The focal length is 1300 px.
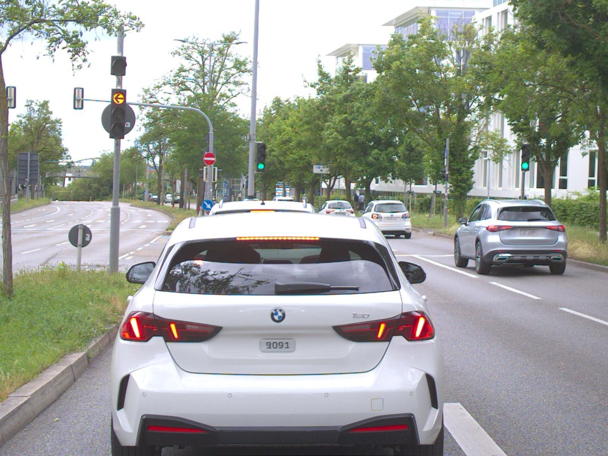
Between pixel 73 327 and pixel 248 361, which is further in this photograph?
pixel 73 327

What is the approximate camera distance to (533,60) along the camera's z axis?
128 feet

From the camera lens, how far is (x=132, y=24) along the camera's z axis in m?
16.2

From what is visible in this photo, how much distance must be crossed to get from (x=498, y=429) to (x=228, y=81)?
67749mm

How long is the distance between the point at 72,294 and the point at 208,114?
49.2 m

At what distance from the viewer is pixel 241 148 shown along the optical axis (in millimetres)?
65342

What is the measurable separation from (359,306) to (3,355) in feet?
16.8

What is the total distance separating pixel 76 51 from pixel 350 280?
9.40 m

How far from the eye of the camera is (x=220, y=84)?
73.5m

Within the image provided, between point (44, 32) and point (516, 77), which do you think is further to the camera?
point (516, 77)

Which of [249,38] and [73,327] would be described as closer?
[73,327]

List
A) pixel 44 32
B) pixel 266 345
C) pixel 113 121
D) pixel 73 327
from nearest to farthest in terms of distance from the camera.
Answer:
1. pixel 266 345
2. pixel 73 327
3. pixel 44 32
4. pixel 113 121

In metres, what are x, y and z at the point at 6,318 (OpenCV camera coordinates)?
(-3.21, 0.97, 14.05)

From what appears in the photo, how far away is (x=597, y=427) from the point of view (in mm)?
9064

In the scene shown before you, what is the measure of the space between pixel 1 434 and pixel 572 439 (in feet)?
12.1

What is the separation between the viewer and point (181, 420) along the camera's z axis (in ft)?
22.0

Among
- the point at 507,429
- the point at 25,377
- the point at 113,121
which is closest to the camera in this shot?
the point at 507,429

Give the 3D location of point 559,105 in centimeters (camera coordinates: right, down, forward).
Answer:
(753, -358, 3841)

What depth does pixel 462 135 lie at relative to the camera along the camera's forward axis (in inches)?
2539

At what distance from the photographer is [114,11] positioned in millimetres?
15665

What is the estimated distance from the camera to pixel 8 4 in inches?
553

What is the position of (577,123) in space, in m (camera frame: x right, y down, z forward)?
(8.62, -3.27, 41.02)

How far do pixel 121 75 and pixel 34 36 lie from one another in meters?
6.44
